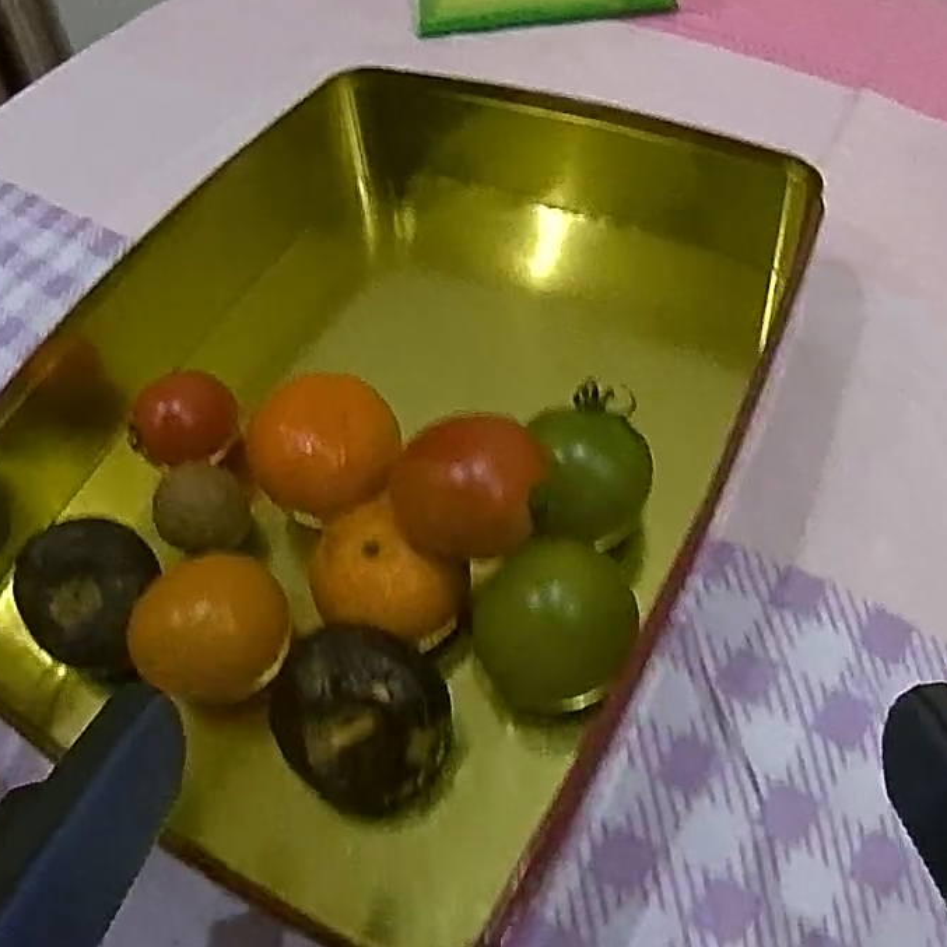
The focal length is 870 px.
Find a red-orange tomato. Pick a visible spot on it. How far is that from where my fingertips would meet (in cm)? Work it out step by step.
Where the fingertips would meet: pixel (543, 679), depth ~ 12.9 cm
Red-orange tomato: pixel (466, 474), depth ~ 17.6 cm
Forward = object depth - fingertip depth = 17.6 - 12.9 = 4.7 cm
Right of the fingertips ~ -1.5 cm
Down from the fingertips ~ -3.0 cm
Distance = sqrt(forward**2 + right**2 + down**2) = sqrt(4.7**2 + (-1.5)**2 + (-3.0)**2) = 5.8 cm
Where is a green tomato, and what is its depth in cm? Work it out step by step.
Location: (551, 620)
Edge pixels: (556, 539), (556, 712)
Size in the image = 712 - 539 = 173 px
Real size ~ 3.7 cm
Depth = focal length * real size / size in the image = 870 * 3.7 / 173 = 18.6 cm
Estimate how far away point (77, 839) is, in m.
0.075
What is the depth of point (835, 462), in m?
0.231
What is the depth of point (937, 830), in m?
0.088
